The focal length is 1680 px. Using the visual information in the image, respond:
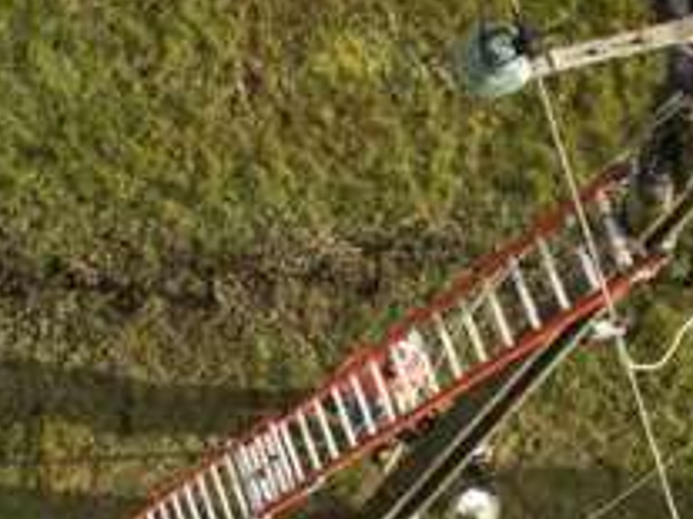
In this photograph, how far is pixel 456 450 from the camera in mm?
13971

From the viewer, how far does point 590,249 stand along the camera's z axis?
11.7 meters

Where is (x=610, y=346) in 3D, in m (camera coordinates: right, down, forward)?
(2.63, 0.86, 16.59)

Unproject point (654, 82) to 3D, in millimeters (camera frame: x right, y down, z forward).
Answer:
(3272, -1884, 17675)

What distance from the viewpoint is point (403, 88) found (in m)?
17.8

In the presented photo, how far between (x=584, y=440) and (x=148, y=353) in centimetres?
438

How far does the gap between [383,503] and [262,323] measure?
8.43 feet

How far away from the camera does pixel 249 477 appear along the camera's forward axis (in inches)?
595

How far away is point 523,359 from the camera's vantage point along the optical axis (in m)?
12.8

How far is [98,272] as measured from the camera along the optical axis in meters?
16.9

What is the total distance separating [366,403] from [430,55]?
16.9 ft

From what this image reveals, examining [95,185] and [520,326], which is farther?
[95,185]

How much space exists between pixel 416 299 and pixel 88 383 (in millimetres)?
3356

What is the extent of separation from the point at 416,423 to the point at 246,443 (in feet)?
6.85

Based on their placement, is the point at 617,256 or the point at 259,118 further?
the point at 259,118

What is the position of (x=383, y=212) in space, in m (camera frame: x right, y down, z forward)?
(0.38, -0.48, 17.26)

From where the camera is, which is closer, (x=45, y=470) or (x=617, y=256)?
(x=617, y=256)

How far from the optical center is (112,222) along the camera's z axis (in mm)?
17147

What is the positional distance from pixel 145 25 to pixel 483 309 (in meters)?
5.46

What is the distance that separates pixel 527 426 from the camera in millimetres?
16430

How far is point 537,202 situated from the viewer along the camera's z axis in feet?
56.6
